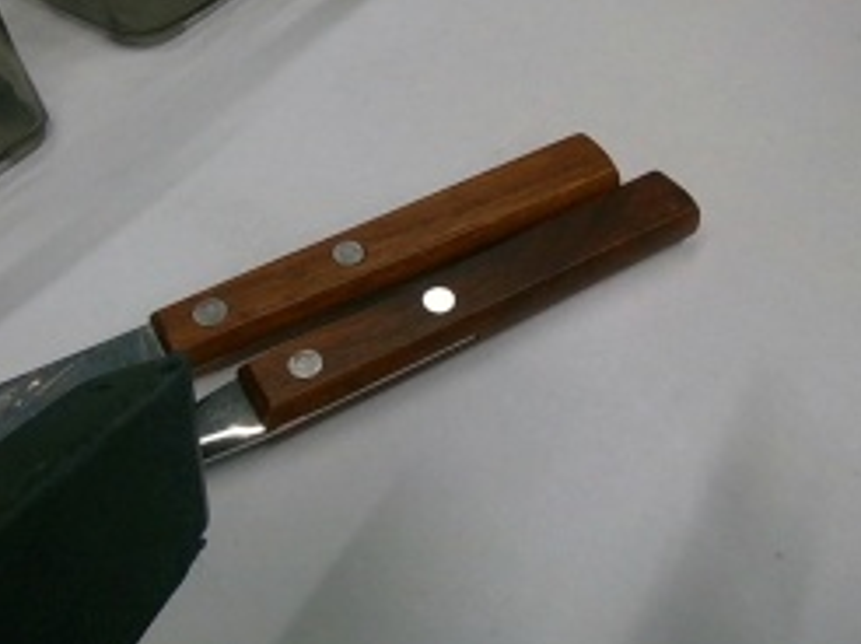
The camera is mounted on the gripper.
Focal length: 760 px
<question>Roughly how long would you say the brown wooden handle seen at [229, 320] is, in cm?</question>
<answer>9.5</answer>
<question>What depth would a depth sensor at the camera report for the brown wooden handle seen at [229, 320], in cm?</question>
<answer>13.4</answer>
